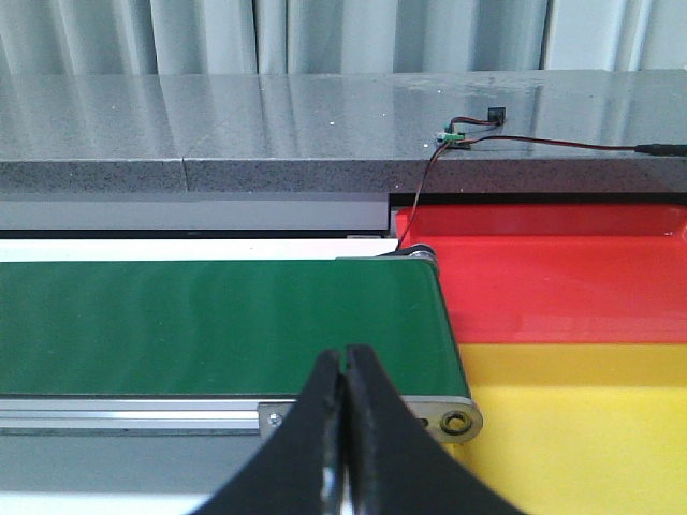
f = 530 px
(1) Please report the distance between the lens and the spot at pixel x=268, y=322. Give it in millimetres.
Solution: Approximately 334 mm
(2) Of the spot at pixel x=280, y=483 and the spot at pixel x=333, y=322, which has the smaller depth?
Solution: The spot at pixel x=280, y=483
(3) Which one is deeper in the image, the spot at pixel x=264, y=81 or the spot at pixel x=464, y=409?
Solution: The spot at pixel x=264, y=81
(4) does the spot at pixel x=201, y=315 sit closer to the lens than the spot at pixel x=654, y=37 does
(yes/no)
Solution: Yes
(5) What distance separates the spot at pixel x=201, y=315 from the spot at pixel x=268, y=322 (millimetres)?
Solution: Approximately 46 mm
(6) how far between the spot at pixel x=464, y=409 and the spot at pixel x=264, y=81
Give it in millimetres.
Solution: Approximately 889 mm
